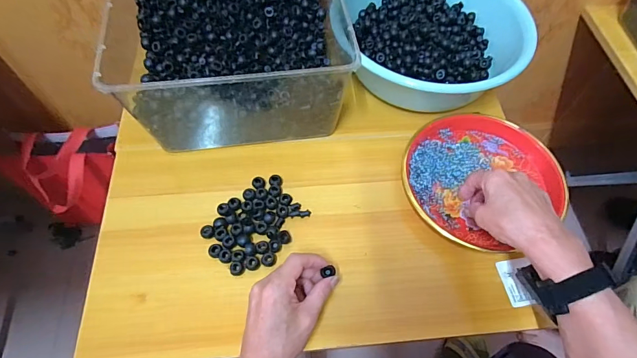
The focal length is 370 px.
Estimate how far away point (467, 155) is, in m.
0.49
